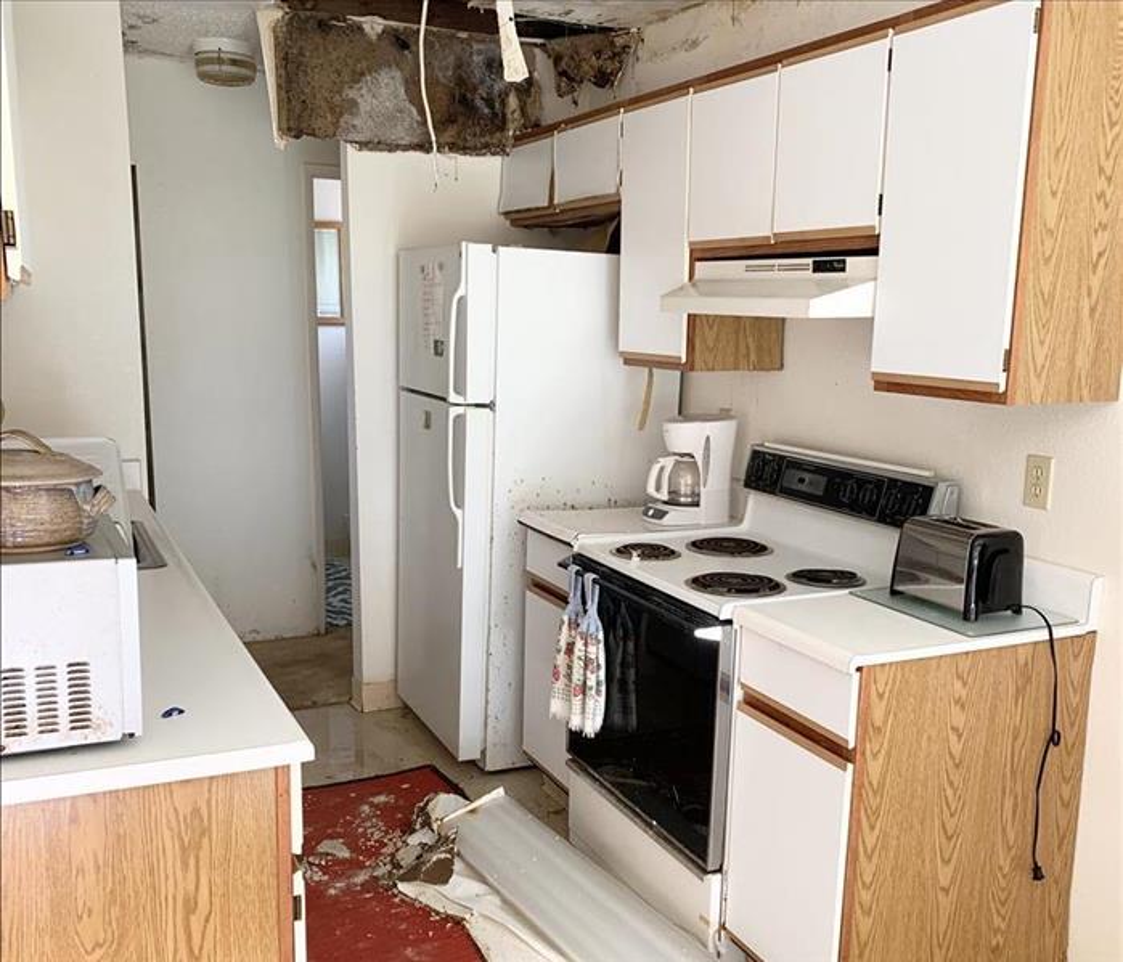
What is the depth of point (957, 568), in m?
2.21
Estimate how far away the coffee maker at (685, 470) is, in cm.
312.3
